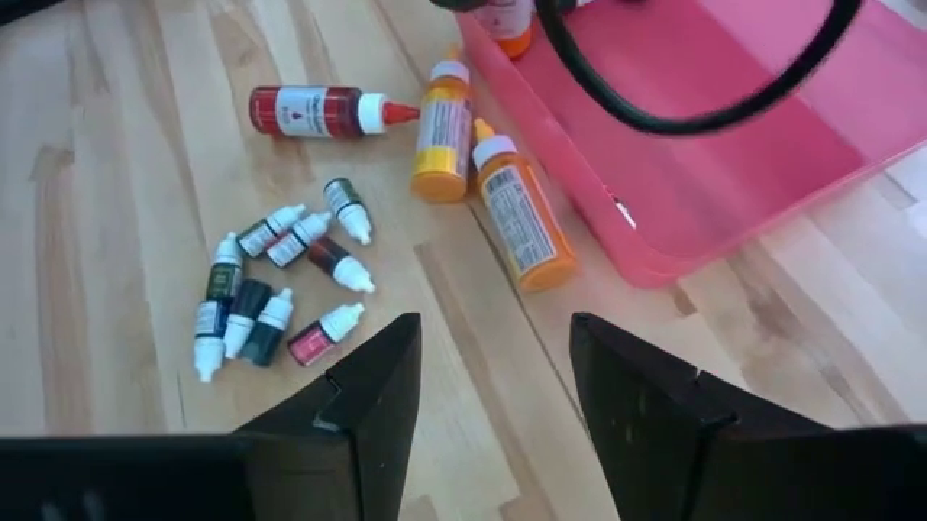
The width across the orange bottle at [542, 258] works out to 3 cm.
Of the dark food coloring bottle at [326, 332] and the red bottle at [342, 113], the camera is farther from the red bottle.
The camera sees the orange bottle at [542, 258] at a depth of 25 cm.
